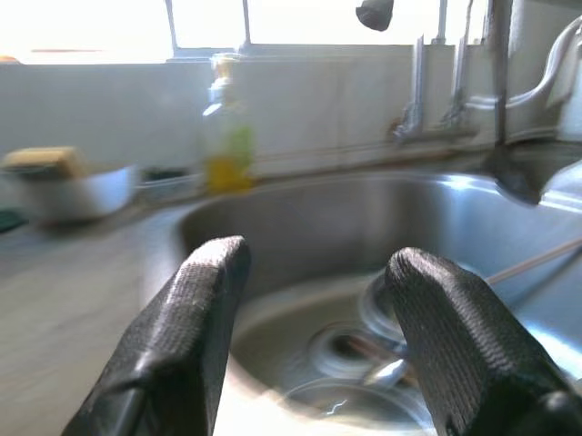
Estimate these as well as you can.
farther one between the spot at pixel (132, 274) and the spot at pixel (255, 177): The spot at pixel (255, 177).
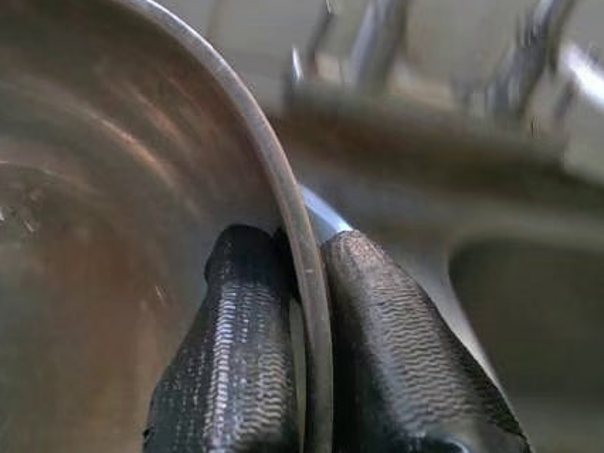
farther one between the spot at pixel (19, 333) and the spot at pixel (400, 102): The spot at pixel (400, 102).
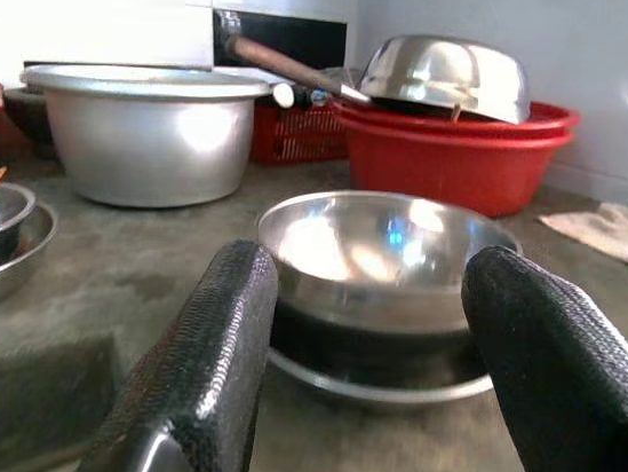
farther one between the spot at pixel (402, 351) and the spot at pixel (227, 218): The spot at pixel (227, 218).
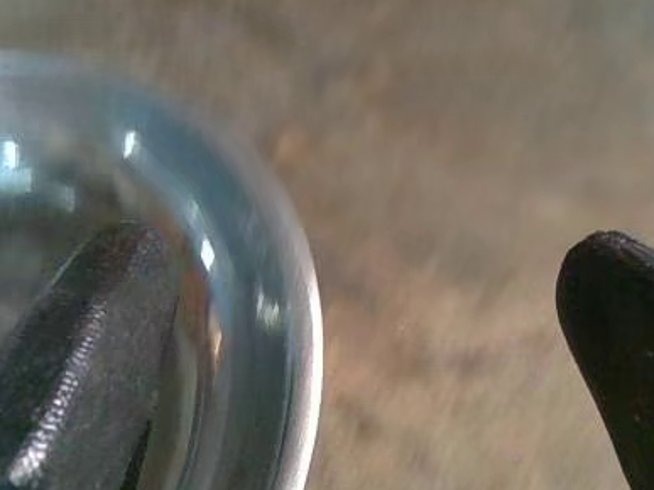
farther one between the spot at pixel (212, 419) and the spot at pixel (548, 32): The spot at pixel (548, 32).
